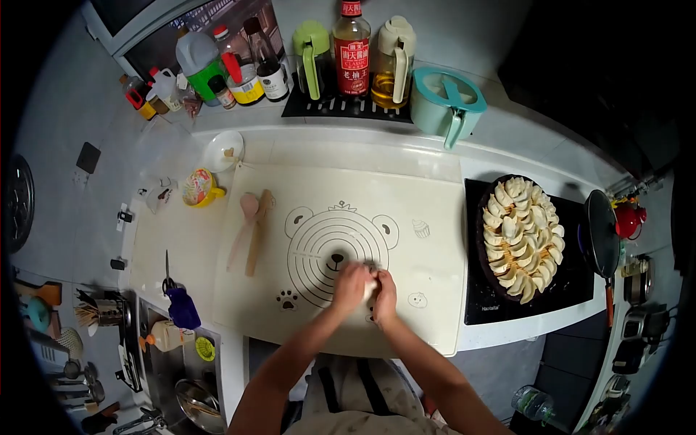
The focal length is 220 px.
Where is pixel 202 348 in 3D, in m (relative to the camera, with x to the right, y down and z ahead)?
(-0.619, 0.550, 0.680)

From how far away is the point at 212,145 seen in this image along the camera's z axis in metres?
0.61

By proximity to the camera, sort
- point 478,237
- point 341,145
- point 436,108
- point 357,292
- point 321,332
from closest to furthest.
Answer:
point 436,108 → point 321,332 → point 357,292 → point 478,237 → point 341,145

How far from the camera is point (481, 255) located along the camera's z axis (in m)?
0.47

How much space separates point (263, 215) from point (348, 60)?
44.4 centimetres

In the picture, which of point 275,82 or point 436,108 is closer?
point 436,108

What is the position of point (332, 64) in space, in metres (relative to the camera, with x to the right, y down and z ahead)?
(-0.030, -0.297, 0.353)

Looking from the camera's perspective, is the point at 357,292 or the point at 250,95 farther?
the point at 250,95

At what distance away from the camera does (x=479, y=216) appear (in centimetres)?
49.7

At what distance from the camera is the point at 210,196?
0.60 m

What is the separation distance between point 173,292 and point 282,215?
46.6cm

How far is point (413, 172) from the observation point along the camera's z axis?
631 mm

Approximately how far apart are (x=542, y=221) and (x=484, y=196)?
0.22m

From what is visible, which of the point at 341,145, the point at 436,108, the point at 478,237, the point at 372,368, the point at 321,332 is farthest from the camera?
the point at 341,145

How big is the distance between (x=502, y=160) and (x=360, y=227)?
57.1 centimetres

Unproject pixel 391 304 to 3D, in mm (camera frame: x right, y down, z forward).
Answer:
(90, 177, 434)

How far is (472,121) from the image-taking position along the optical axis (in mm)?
364

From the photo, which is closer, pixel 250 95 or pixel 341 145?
pixel 250 95

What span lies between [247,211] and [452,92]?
23.32 inches

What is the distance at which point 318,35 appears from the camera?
279 mm

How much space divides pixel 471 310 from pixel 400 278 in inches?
9.18

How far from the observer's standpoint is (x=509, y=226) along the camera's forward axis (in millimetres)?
459

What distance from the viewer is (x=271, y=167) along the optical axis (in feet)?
2.11
